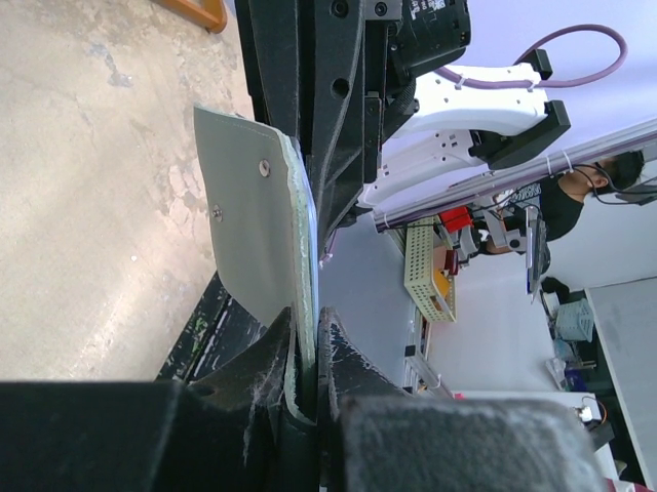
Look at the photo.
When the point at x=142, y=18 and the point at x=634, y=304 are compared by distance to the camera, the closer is the point at x=142, y=18.
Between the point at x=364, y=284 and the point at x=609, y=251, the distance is 2.847 meters.
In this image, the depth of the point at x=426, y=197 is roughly 0.997 meters.
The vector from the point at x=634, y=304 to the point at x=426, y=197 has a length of 2.906 meters.
